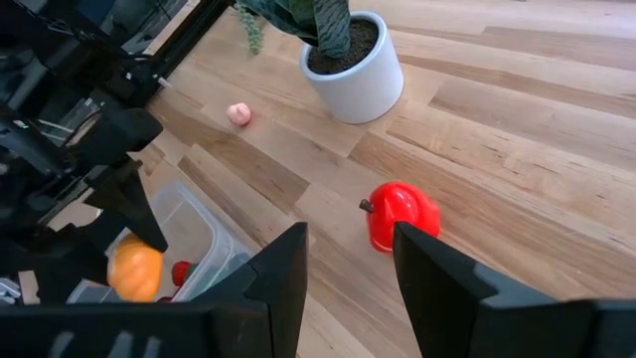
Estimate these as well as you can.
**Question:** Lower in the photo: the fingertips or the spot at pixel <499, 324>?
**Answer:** the spot at pixel <499, 324>

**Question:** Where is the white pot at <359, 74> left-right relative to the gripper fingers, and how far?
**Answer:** right: 0.023 meters

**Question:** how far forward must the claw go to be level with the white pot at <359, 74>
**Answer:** 0.225 meters

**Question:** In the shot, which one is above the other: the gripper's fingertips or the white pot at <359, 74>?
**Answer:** the white pot at <359, 74>

